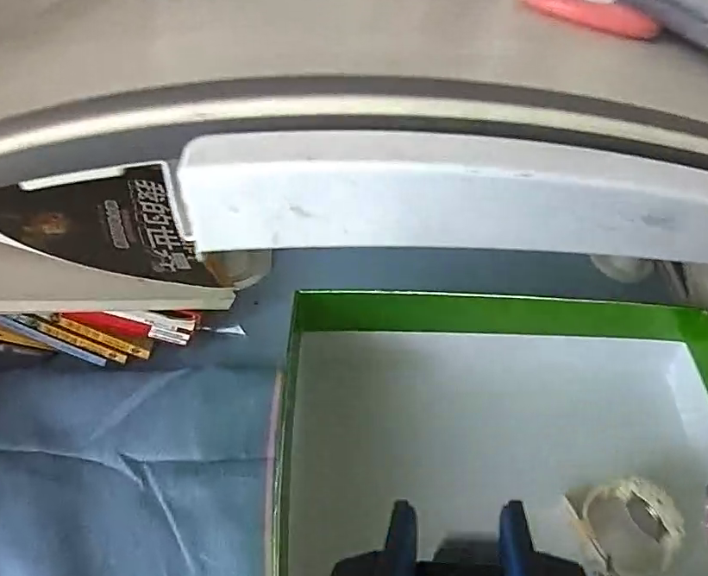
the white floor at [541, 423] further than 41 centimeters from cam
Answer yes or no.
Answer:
No.
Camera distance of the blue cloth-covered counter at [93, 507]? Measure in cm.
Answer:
27.8 centimeters.
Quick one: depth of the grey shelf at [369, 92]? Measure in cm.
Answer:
11.5 centimeters.
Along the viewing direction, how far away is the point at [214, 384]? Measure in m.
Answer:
0.337 meters.
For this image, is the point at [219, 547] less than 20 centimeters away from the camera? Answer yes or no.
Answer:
No.
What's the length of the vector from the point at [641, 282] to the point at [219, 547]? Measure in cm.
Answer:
40.5 centimeters.
